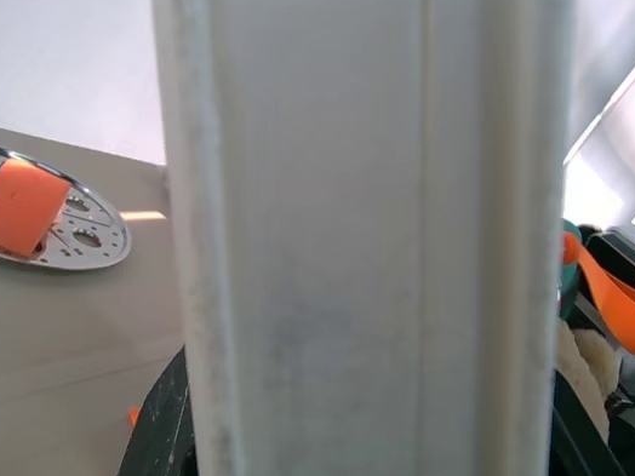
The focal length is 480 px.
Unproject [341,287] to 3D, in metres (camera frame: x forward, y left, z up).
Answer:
(0.058, -0.003, -0.006)

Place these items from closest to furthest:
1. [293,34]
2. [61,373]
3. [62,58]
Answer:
[293,34] → [61,373] → [62,58]

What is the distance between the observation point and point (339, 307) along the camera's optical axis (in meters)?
0.058

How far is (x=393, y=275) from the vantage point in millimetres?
59

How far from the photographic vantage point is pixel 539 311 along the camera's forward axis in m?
0.061

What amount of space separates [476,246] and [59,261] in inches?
17.12

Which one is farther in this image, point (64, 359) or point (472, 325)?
point (64, 359)

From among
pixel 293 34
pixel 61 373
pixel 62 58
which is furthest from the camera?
pixel 62 58

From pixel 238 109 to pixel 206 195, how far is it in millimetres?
11

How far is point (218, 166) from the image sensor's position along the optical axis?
0.187 ft

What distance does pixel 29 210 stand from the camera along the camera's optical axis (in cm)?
40.4

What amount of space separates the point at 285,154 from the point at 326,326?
0.070 ft

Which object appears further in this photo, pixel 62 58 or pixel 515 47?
pixel 62 58

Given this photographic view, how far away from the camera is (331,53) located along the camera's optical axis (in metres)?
0.056

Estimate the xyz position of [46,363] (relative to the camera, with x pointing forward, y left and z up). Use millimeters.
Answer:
(309, 183, -85)

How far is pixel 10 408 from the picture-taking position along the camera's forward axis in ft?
0.869

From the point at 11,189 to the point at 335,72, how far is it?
0.432 m

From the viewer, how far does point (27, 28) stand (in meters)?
0.735

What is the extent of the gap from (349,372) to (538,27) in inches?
1.80

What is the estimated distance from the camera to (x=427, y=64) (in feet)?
0.185

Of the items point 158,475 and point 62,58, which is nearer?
point 158,475

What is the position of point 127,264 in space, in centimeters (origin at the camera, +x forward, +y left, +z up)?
(48.1, 19.5, -2.7)
